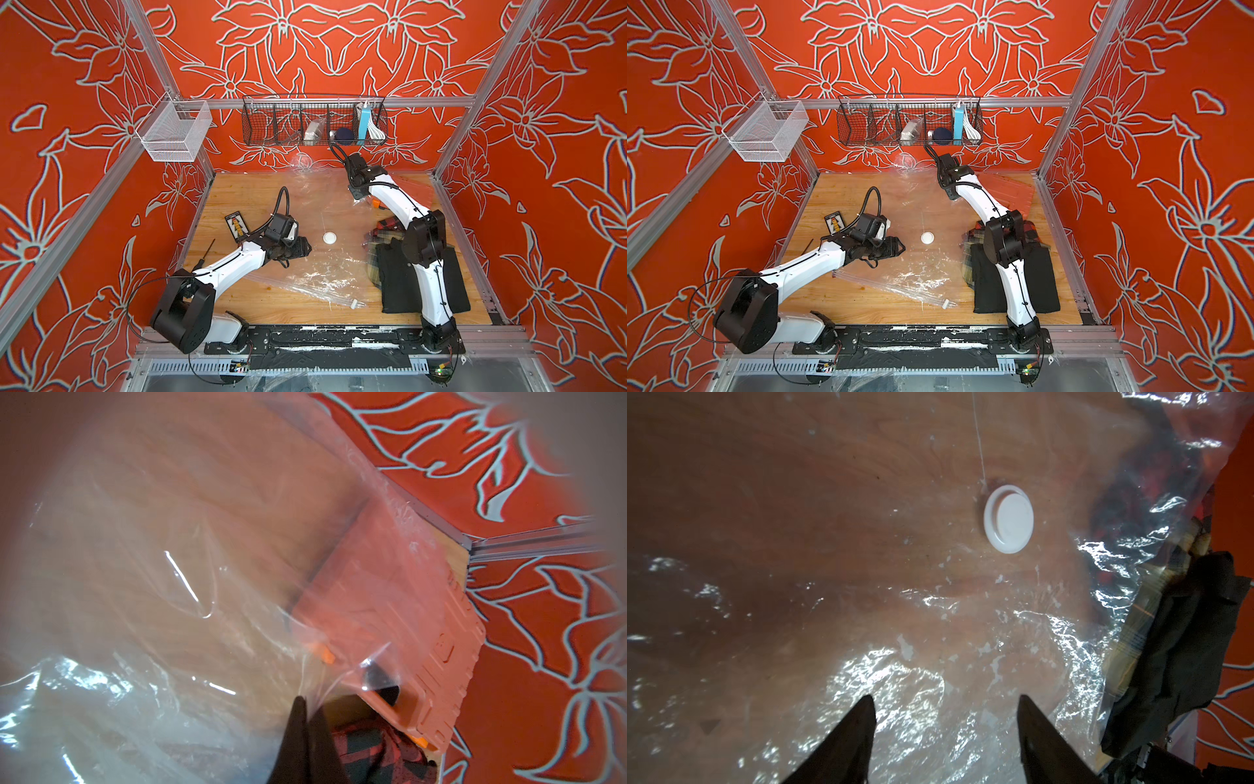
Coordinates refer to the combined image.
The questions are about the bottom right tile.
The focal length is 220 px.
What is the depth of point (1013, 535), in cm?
20.0
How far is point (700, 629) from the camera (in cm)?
11.1
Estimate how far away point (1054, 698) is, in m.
0.253
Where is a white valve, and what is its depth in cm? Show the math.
Position in the image: (1007, 519)
Edge pixels: (1009, 485), (1009, 553)
Apparent span = 553 - 485 = 68 px
Actual span ≈ 6.0 cm
Distance = focal length × actual span / apparent span = 220 × 6.0 / 68 = 19.4 cm
